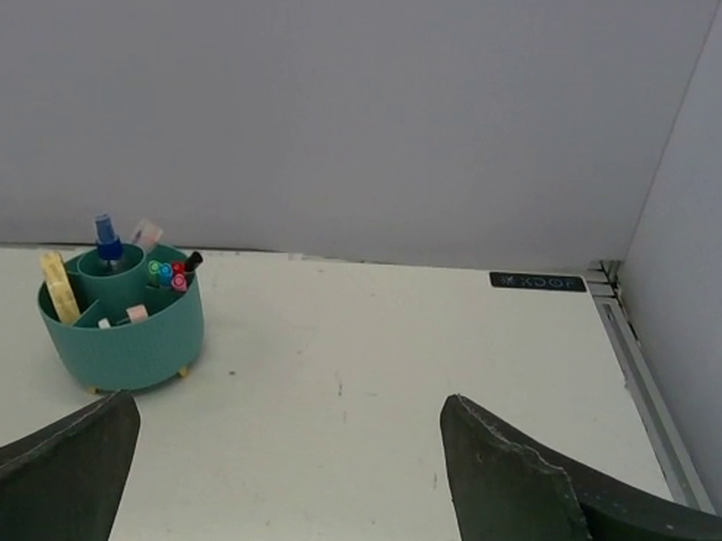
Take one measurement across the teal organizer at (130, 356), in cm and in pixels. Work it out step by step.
Physical size ≈ 13.8 cm
Edge pixels: (48, 330), (201, 305)
Apparent size = √((201 − 48)² + (330 − 305)²) = 155 px
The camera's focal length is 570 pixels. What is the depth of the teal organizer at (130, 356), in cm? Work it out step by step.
Distance = focal length × physical size ÷ apparent size = 570 × 13.8 ÷ 155 = 50.7 cm
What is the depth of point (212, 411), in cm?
54.3
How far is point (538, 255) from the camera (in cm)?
74.8
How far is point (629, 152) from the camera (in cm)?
64.9
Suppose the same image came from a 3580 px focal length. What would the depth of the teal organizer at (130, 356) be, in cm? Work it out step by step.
Distance = focal length × physical size ÷ apparent size = 3580 × 13.8 ÷ 155 = 318.7 cm
